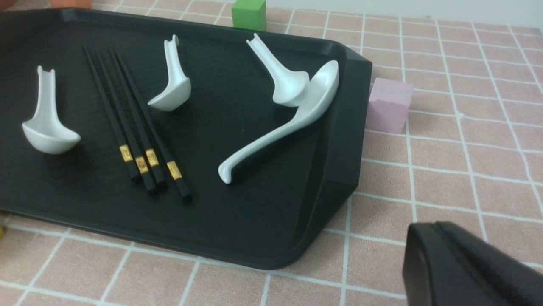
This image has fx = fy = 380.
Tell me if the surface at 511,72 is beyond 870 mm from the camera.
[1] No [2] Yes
[1] No
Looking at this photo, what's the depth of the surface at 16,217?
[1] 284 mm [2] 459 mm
[1] 284 mm
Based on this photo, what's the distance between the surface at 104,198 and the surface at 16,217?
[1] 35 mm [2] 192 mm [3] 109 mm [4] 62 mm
[4] 62 mm
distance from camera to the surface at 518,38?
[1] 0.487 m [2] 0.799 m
[1] 0.487 m
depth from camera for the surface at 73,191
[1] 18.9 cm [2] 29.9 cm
[2] 29.9 cm
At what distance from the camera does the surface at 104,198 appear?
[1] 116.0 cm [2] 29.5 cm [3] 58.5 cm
[2] 29.5 cm
